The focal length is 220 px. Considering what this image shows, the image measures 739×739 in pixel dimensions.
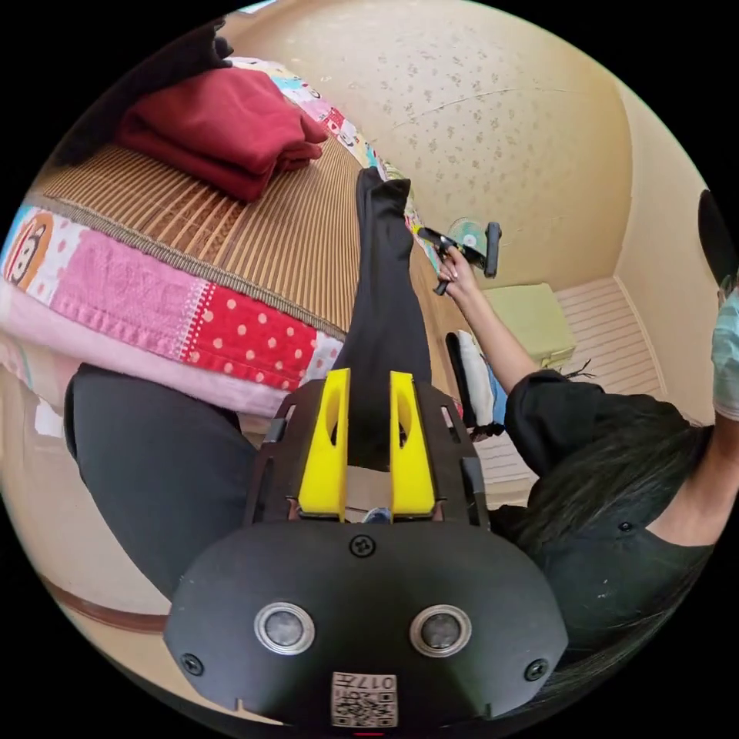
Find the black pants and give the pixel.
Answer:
[382,308]

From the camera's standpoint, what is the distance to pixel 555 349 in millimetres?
1746

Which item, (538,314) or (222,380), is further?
(538,314)

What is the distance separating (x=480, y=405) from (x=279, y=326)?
693mm

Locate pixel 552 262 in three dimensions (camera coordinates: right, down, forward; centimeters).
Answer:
(189.3, -121.5, 162.5)

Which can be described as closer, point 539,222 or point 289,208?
point 289,208

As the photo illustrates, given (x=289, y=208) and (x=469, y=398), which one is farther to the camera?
(x=469, y=398)

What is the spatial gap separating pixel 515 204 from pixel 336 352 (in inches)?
78.39

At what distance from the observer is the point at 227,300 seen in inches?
6.09

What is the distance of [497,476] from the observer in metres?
2.215

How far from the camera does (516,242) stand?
59.12 inches

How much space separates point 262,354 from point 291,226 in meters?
0.190

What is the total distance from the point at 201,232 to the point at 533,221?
225.3 centimetres

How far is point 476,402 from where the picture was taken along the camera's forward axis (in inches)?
27.49

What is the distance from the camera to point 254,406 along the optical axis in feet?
0.655

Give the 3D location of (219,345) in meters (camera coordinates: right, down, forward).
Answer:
(-0.132, -0.028, 0.158)

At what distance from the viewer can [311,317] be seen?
0.765 ft

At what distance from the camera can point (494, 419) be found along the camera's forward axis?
34.38 inches
